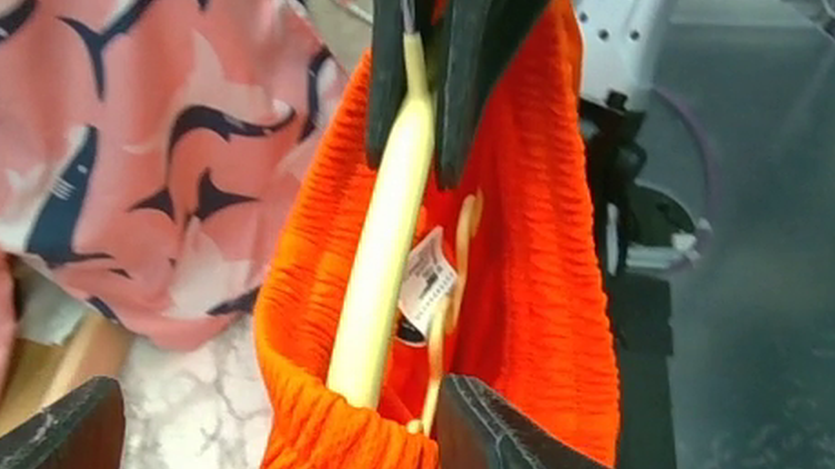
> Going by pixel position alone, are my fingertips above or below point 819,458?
above
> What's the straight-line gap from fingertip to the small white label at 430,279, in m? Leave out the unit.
0.126
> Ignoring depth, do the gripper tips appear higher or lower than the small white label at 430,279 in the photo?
lower
